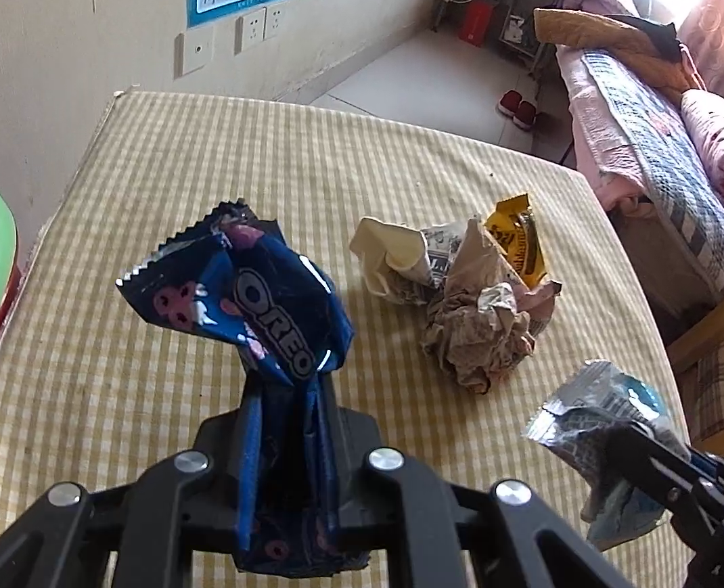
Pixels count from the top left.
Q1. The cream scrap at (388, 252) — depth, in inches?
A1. 9.8

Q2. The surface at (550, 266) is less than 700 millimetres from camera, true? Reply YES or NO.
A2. YES

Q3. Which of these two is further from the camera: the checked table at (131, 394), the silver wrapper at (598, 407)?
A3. checked table

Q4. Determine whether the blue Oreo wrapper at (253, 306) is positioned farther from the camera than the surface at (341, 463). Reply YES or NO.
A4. YES

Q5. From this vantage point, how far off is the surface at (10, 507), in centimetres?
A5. 13.1

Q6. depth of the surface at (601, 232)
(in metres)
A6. 0.408

